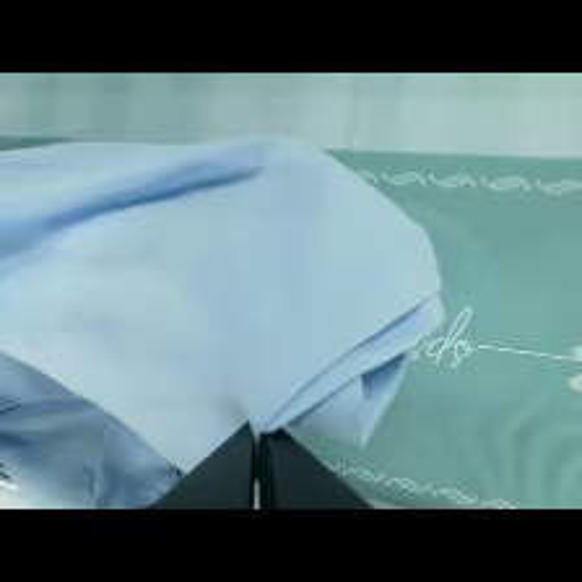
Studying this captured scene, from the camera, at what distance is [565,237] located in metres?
0.397

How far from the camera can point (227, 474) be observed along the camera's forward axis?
14.8cm

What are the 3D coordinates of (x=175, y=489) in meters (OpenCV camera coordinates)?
(-0.018, 0.038, 0.138)

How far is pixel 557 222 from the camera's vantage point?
0.398m

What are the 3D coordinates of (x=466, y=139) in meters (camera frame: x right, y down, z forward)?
(0.151, -0.131, 0.420)

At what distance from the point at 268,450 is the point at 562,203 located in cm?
32.5

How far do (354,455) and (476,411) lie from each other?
0.099 meters

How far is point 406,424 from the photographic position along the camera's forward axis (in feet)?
1.476

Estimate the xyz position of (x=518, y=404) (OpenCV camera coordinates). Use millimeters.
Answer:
(184, 55, 414)

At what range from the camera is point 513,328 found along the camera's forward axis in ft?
1.353

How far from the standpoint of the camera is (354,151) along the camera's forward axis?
1.482ft

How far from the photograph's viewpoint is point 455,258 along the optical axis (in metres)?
0.426

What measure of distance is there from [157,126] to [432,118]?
0.227 meters

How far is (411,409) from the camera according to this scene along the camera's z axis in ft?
1.465

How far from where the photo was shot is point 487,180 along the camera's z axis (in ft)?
1.364

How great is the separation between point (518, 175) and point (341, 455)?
0.243 m

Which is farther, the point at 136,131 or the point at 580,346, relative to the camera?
the point at 136,131

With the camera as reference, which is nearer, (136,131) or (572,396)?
(572,396)

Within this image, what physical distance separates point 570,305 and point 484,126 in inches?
5.35

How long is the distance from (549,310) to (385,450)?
15.5 cm
